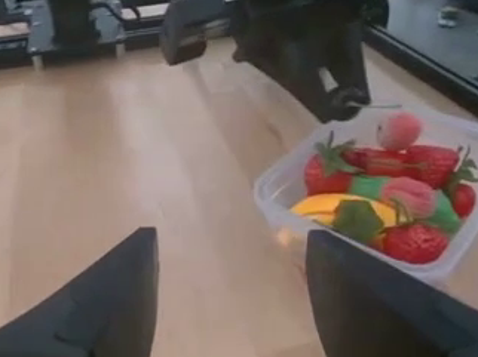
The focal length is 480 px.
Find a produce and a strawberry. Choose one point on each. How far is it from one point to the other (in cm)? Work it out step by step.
Produce: at (401, 125), depth ≈ 35.4 cm
Strawberry: at (328, 171), depth ≈ 32.7 cm
Offset in the image plane ≈ 7.2 cm
Depth offset = 35.4 - 32.7 = 2.7 cm
Total distance = √(offset in the image plane² + depth offset²) = √(7.2² + 2.7²) = 7.7 cm
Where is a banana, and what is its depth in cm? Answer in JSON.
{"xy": [318, 206], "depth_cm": 30.7}
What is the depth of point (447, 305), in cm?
7.0
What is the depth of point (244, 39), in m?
0.310
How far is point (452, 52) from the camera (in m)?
2.680
